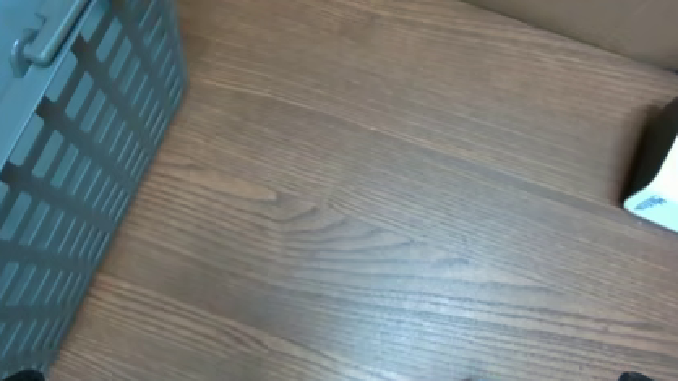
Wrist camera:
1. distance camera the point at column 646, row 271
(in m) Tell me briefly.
Measured from the camera, the point at column 646, row 271 is 0.496 metres away.
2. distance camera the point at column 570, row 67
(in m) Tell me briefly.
Measured from the camera, the point at column 570, row 67 is 0.542 metres away.
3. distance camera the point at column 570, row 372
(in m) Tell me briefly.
Measured from the camera, the point at column 570, row 372 is 0.468 metres away.
